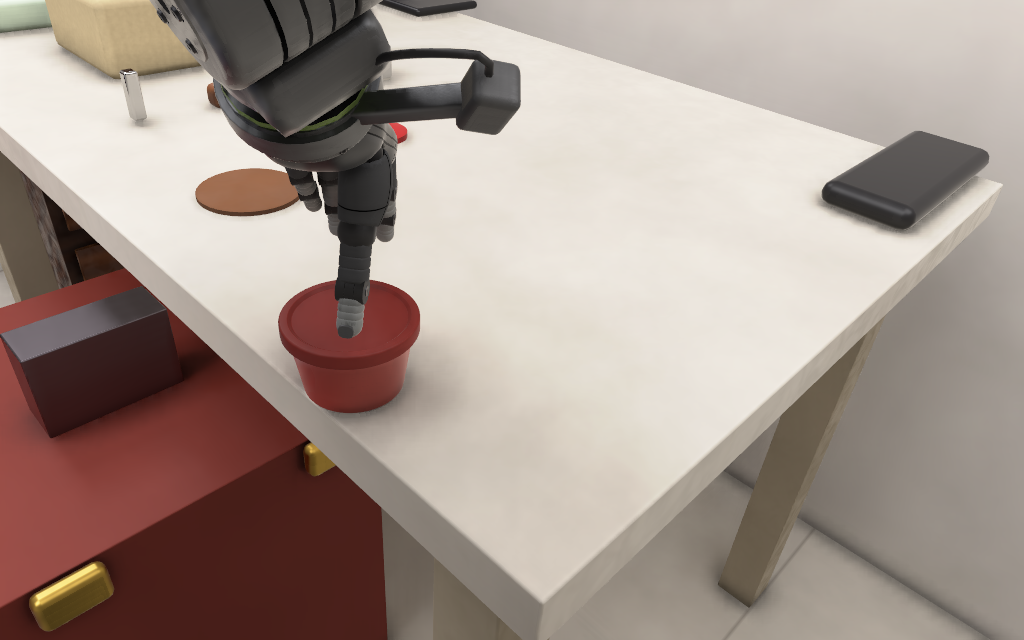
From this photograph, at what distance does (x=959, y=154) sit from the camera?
791 millimetres

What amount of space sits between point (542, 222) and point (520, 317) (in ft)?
0.49

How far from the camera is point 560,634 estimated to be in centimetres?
113.1

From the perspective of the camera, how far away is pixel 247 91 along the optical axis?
0.25 m

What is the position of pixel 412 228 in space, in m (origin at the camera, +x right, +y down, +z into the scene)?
(-0.084, -0.077, 0.620)

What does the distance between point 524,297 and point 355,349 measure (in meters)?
0.18

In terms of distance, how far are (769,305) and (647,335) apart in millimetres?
113

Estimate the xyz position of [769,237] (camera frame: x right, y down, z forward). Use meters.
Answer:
(0.229, -0.073, 0.653)

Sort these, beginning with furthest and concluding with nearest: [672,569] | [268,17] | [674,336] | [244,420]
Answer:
[672,569] → [244,420] → [674,336] → [268,17]

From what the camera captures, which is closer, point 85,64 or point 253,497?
point 253,497

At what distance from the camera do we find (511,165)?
74.5 centimetres

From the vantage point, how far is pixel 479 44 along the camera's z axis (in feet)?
3.65

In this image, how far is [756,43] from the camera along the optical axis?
1082mm

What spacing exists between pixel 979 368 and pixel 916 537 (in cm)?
33.3

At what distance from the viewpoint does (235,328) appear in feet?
1.60

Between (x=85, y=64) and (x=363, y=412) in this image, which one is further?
(x=85, y=64)

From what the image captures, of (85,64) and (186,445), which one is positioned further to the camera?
(85,64)

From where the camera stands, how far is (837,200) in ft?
2.31

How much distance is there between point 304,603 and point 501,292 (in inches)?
22.09

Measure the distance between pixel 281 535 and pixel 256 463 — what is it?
0.380ft

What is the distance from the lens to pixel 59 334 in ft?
2.38

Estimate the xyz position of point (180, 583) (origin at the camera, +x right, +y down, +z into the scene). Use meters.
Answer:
(-0.329, 0.261, 0.727)

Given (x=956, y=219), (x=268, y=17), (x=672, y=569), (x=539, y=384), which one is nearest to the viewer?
(x=268, y=17)
